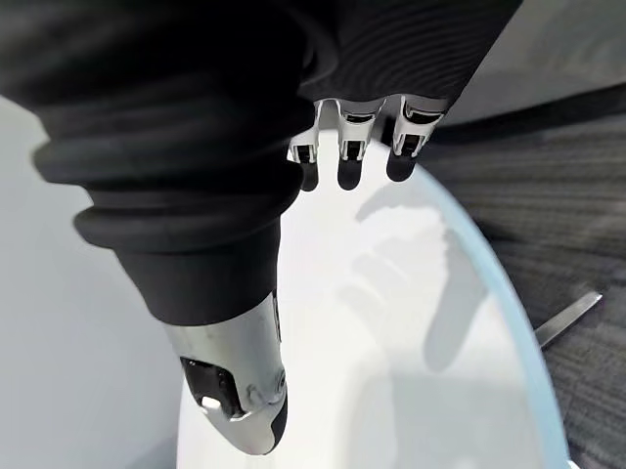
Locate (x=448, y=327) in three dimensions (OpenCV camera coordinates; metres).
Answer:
(0.050, 0.029, 0.103)

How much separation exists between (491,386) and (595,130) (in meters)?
0.698

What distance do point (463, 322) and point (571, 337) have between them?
23.87 inches

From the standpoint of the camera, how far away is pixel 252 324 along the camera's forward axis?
6.5cm

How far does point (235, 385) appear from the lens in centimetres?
6.8

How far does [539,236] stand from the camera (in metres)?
0.584

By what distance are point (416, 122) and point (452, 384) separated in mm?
100

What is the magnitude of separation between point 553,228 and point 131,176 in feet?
2.385

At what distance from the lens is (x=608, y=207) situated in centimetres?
50.1

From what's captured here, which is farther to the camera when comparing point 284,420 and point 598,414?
point 598,414

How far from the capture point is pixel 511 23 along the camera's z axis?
0.350 meters

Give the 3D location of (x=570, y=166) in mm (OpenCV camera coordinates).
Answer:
(506, -151, 556)

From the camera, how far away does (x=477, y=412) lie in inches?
3.45

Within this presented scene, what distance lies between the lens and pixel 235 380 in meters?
0.067

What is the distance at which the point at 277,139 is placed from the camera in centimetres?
4.9

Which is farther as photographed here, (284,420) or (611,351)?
(611,351)

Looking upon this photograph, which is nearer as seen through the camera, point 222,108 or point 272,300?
point 222,108

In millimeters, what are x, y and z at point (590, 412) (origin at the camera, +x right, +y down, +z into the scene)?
(472, 277, 474)

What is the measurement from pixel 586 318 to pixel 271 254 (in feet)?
2.205

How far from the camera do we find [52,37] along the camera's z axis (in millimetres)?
35

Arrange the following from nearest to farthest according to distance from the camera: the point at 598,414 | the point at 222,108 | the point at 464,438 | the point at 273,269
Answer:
the point at 222,108 → the point at 273,269 → the point at 464,438 → the point at 598,414

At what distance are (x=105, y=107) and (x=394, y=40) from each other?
0.173ft

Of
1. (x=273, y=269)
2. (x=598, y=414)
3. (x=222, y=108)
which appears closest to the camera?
(x=222, y=108)
